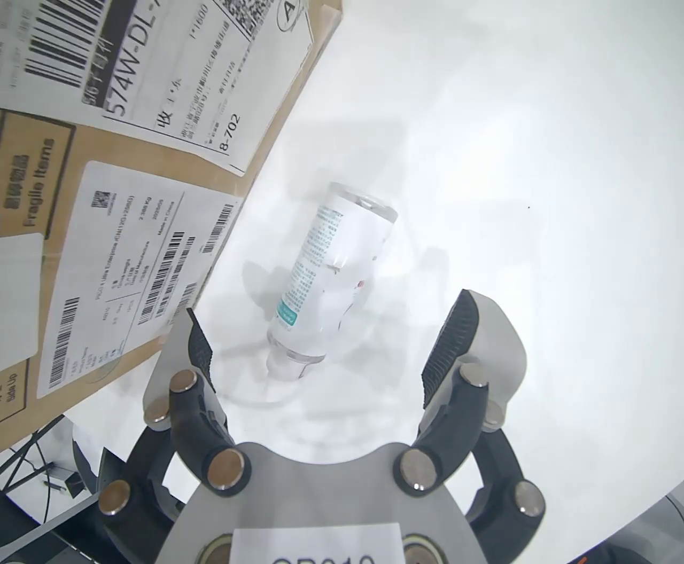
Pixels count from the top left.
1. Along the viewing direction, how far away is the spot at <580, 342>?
157 mm
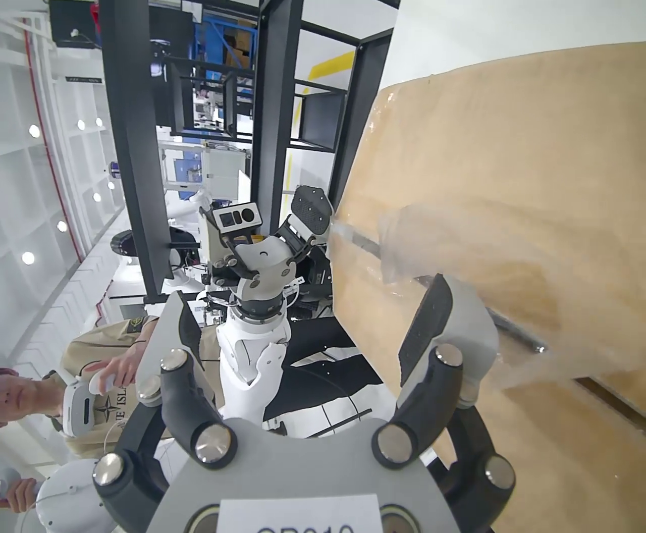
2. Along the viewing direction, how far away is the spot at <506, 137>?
117 mm
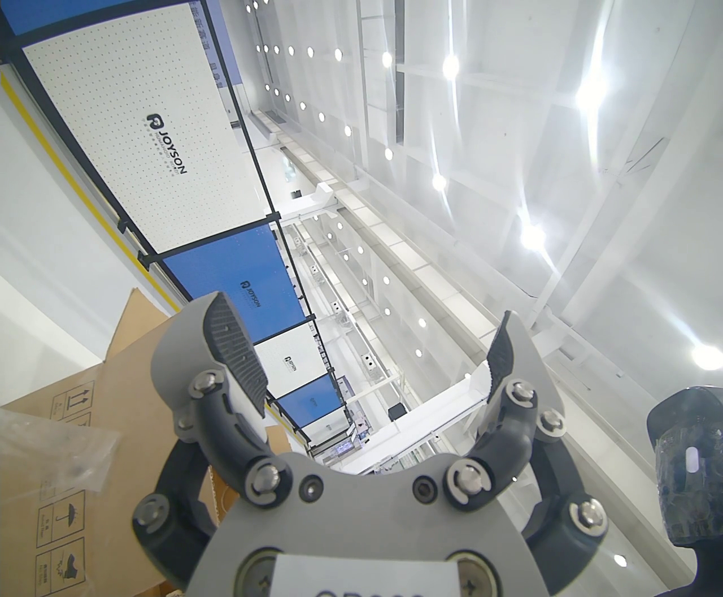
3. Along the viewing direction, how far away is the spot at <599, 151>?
4291 mm
